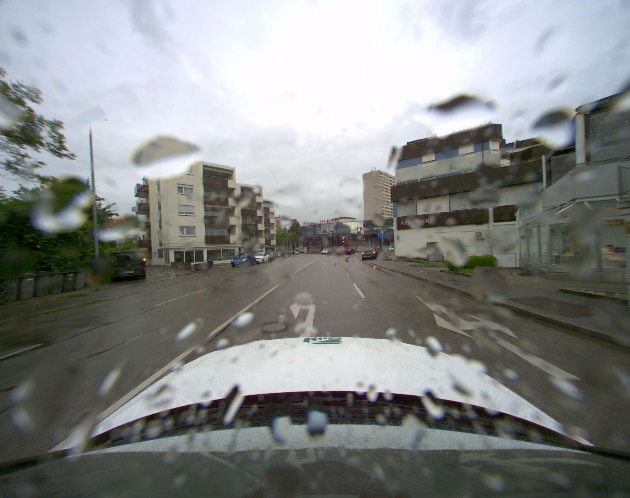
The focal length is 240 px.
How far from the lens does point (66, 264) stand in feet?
38.0

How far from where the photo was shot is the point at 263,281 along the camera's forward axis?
1140 centimetres

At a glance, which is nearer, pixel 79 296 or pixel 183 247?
pixel 79 296

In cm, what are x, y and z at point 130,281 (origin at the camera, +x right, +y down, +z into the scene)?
(-1201, 215, 1500)

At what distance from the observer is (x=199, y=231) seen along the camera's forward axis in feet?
106

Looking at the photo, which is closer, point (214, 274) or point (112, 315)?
point (112, 315)

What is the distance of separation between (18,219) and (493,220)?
33.9 m

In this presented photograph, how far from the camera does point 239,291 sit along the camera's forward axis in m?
8.93

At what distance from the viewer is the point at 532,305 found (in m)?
5.49

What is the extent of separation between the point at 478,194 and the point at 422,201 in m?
5.69

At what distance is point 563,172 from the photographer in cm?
1082

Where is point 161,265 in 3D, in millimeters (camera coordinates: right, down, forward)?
(-22757, 2514, 34031)

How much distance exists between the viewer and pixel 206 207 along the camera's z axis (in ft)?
113

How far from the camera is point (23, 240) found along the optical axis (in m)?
9.76

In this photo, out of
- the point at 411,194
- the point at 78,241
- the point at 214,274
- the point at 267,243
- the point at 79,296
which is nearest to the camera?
the point at 79,296

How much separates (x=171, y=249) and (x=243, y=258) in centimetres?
1154

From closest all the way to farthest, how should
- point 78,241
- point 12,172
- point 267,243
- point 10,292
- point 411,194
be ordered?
point 12,172 < point 10,292 < point 78,241 < point 411,194 < point 267,243

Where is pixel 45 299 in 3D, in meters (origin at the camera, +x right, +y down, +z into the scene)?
(-10.58, 1.99, 9.11)

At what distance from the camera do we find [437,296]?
732 centimetres

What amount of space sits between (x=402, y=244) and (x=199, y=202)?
27801 mm

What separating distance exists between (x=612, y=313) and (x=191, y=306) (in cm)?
971

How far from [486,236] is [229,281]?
1000 inches

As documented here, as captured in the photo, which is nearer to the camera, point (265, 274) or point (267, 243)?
point (265, 274)
